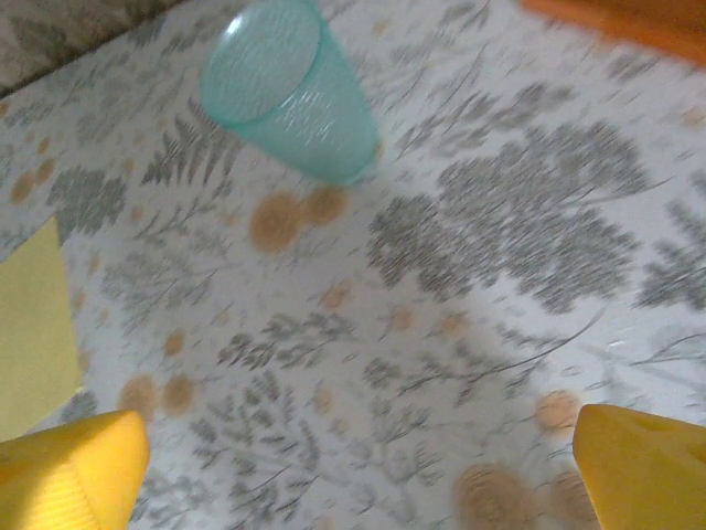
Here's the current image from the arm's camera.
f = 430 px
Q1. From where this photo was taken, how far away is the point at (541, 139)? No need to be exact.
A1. 24 centimeters.

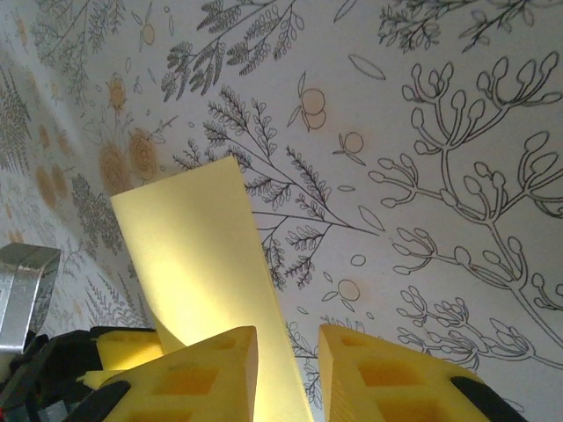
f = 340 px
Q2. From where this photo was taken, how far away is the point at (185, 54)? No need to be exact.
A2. 15 centimeters.

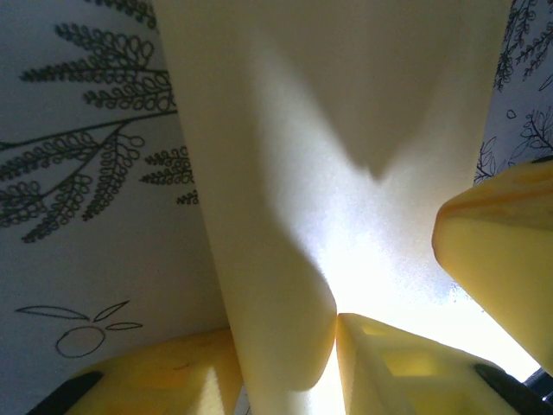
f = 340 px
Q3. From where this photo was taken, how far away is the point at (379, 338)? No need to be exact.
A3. 8 centimeters.

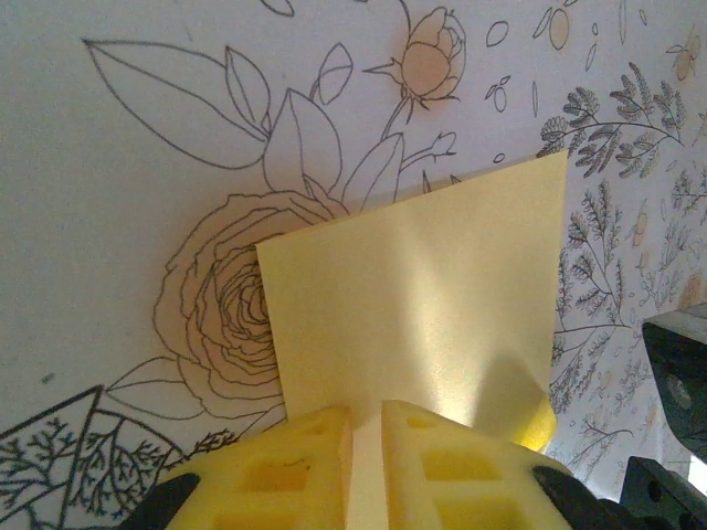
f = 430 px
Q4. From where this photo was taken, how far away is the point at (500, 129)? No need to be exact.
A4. 10 centimeters.

